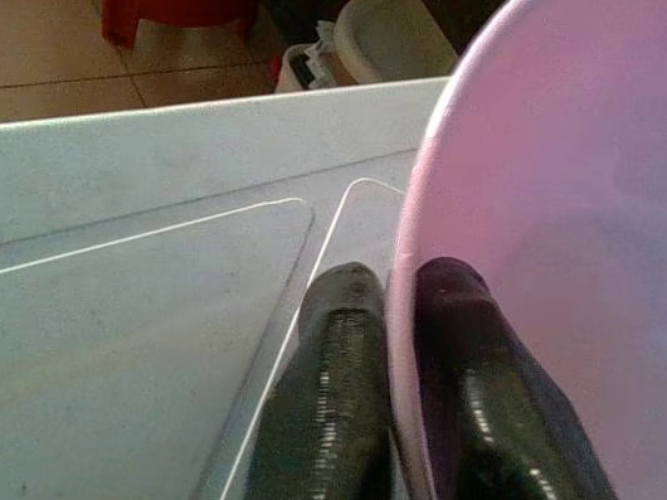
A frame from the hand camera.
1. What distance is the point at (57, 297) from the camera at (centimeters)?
About 9.2 centimeters.
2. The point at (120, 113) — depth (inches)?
About 4.4 inches.
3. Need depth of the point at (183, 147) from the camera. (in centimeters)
About 11.6 centimeters.
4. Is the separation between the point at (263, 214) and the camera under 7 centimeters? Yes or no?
No.
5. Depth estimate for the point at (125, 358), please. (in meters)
About 0.093 meters.
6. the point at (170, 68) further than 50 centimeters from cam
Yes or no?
Yes.
